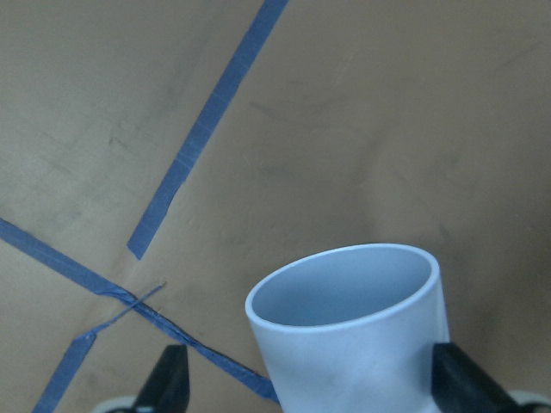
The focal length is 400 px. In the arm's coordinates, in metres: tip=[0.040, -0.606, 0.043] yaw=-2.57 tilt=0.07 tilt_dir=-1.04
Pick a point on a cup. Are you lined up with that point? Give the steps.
Cup: pixel (353, 303)
Spot straight below the gripper: (306, 351)
Offset right in the picture ≈ 0.026 m
Offset up in the picture ≈ 0.008 m
Picture right, in the arm's axes = (cos(yaw), sin(yaw)) = (cos(-2.57), sin(-2.57)) = (-0.841, -0.541)
Picture up, in the arm's axes = (-sin(yaw), cos(yaw)) = (0.541, -0.841)
Move = offset right × picture right + offset up × picture up = 0.026 × (-0.841, -0.541) + 0.008 × (0.541, -0.841) = (-0.018, -0.021) m
Goal = tip + move = (0.040, -0.606) + (-0.018, -0.021) = (0.022, -0.627) m
Distance to move = √((-0.018)² + (-0.021)²) = 0.028 m
Lined up (within 0.02 m)? 0.028 ≥ 0.02, so no
